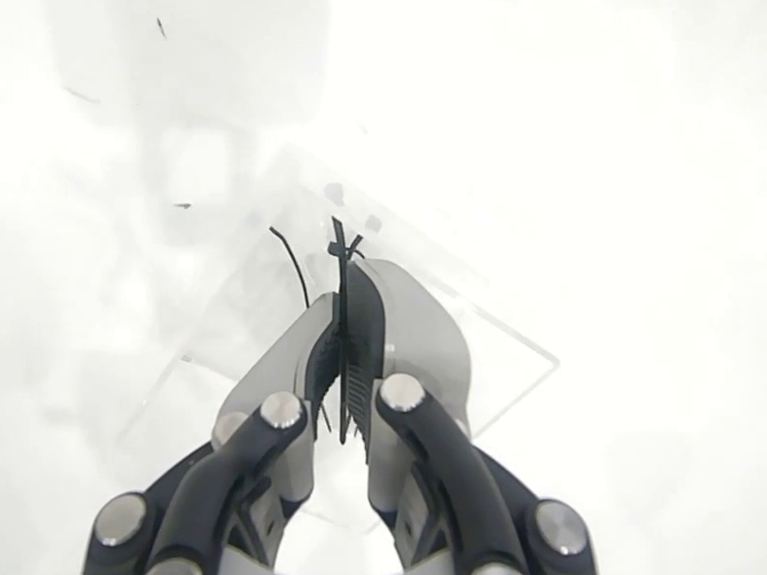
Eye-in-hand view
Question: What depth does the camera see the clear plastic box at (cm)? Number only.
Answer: 15.0

